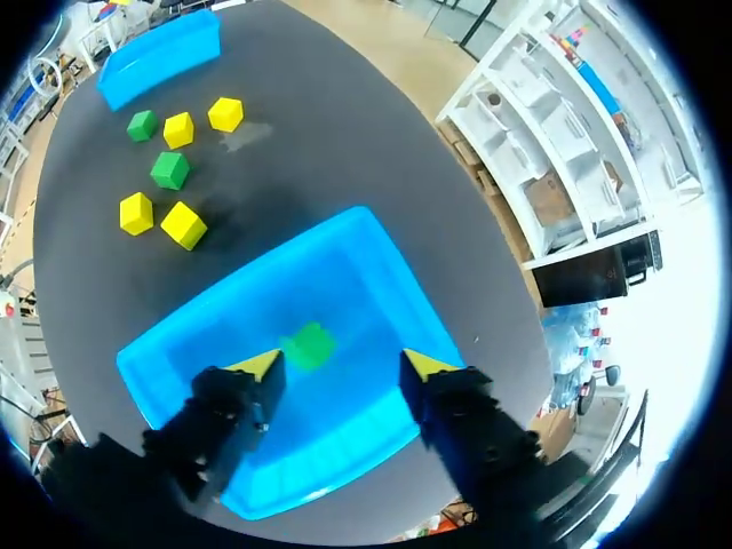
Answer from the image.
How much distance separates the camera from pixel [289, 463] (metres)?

Approximately 0.163m.

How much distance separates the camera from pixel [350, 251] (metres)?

Approximately 0.218m.

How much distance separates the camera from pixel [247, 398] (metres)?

Approximately 0.069m.

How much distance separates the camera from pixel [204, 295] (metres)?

Approximately 0.134m.

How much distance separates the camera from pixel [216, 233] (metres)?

Approximately 0.208m.

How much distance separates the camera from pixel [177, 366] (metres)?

Approximately 0.171m.

